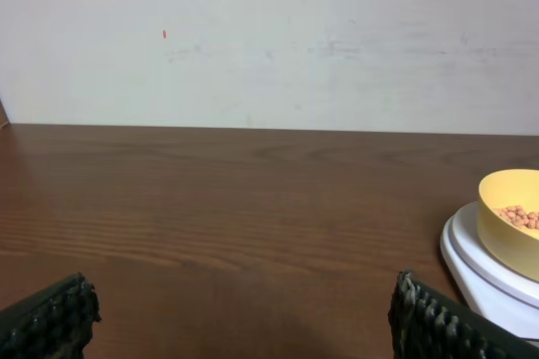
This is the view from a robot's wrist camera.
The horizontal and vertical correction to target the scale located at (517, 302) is 21.3 cm to the right and 12.5 cm down.
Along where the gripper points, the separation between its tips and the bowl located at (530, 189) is 20.2 cm.
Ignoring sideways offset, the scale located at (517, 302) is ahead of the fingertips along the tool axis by 11.6 cm.
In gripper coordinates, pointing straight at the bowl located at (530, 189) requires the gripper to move down.
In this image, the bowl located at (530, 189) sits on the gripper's right.
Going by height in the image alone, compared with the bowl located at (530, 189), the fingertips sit lower.
